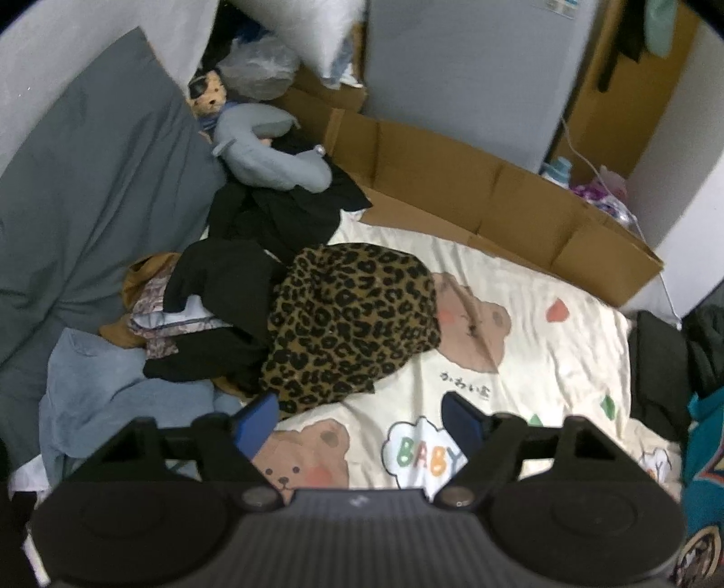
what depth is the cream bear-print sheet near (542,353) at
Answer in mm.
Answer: It's roughly 512 mm from the lens.
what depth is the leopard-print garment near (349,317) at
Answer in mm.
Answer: It's roughly 398 mm from the lens.
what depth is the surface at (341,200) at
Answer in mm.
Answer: It's roughly 593 mm from the lens.
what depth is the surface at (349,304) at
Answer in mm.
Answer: It's roughly 399 mm from the lens.
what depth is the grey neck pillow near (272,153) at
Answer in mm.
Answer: It's roughly 478 mm from the lens.
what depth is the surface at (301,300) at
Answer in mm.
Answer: It's roughly 398 mm from the lens.
